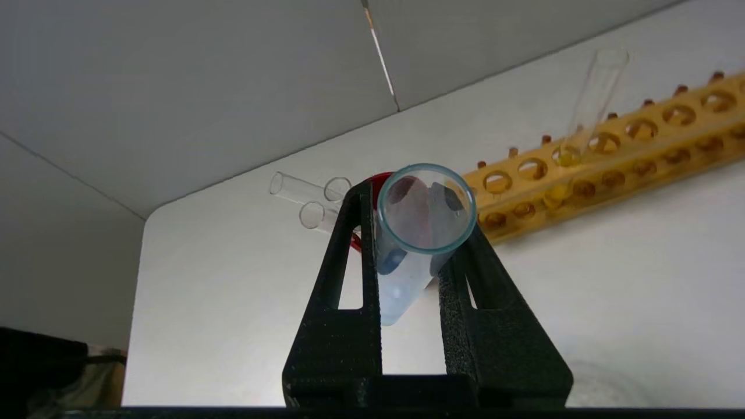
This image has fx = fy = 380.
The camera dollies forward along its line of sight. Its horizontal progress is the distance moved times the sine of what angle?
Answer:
34 deg
